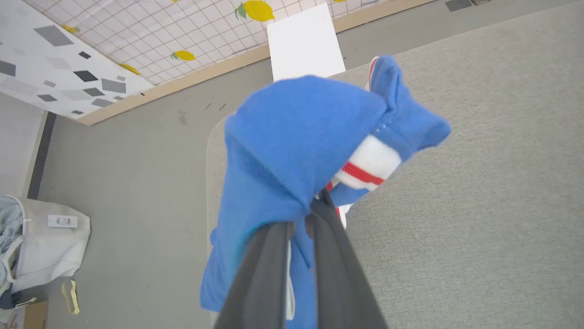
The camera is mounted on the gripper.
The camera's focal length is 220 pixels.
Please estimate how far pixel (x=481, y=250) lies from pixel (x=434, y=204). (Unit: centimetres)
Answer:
Roughly 7cm.
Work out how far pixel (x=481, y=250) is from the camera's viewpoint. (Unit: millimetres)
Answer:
Roughly 246mm from the viewpoint.
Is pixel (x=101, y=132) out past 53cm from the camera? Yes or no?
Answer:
yes
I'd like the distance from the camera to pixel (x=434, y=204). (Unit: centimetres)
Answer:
I'd say 27cm.
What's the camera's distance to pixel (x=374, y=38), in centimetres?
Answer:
I'd estimate 81cm.
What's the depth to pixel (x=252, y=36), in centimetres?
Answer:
It's about 81cm away.
